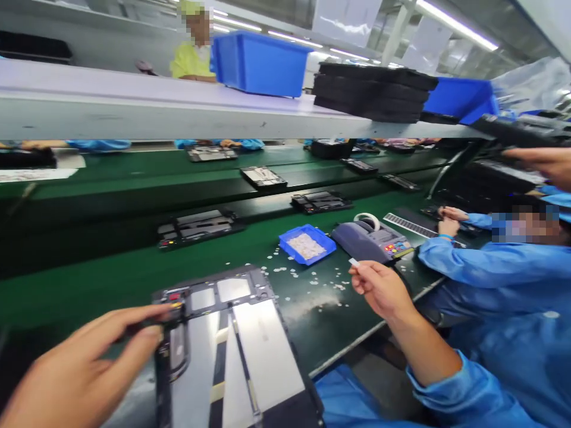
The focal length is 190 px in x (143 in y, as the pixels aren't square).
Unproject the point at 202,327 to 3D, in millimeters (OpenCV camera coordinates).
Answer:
(-111, 202, 263)

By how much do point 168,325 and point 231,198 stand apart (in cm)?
61.6

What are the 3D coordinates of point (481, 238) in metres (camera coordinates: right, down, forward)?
(0.842, 0.138, 0.746)

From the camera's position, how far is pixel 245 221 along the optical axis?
68.9 centimetres

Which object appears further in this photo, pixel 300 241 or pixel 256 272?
pixel 300 241

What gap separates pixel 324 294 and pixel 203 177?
2.642ft

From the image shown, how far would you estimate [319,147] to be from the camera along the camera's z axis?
4.266 feet

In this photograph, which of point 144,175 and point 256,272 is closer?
point 256,272

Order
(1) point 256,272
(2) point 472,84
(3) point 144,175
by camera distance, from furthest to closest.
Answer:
(3) point 144,175 > (2) point 472,84 > (1) point 256,272

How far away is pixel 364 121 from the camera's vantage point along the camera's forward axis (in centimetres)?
39.1

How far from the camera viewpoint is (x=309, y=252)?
0.582m

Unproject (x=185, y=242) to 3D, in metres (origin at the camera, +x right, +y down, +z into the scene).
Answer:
(-0.289, 0.111, 0.573)

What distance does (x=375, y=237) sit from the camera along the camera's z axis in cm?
50.6

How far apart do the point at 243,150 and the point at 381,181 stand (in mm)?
930

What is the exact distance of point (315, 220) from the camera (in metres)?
0.737

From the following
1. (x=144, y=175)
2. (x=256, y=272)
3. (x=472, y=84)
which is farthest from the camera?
(x=144, y=175)

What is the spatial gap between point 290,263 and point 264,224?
208 millimetres

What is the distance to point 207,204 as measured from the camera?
749mm

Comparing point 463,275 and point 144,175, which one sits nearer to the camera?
point 463,275

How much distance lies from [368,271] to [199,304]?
27.8 centimetres

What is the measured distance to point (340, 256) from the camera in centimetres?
57.9

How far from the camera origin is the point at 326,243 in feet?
1.926

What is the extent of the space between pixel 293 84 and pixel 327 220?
0.593m
